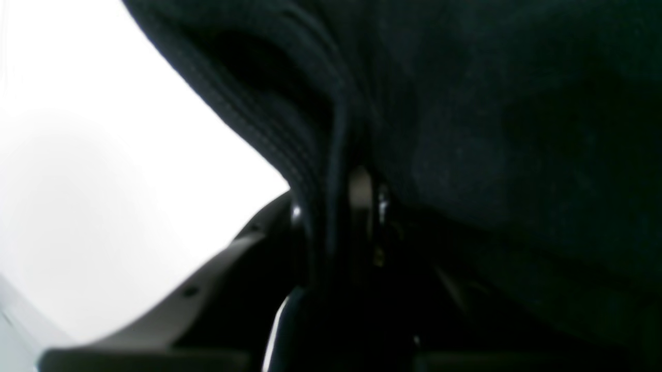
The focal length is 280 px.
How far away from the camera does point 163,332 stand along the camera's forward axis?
0.048 meters

